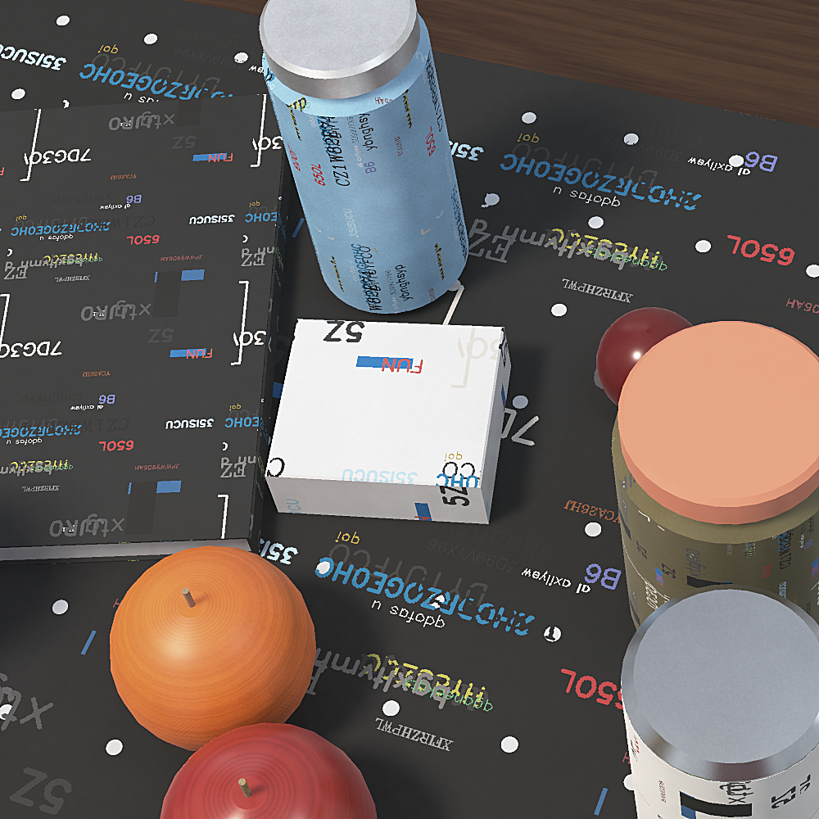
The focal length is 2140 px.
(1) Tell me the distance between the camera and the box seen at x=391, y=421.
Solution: 32.4 in
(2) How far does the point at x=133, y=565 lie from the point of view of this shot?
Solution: 33.0 in
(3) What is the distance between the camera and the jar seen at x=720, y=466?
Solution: 26.5 in
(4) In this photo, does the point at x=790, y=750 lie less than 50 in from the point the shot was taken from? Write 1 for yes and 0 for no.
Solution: 1
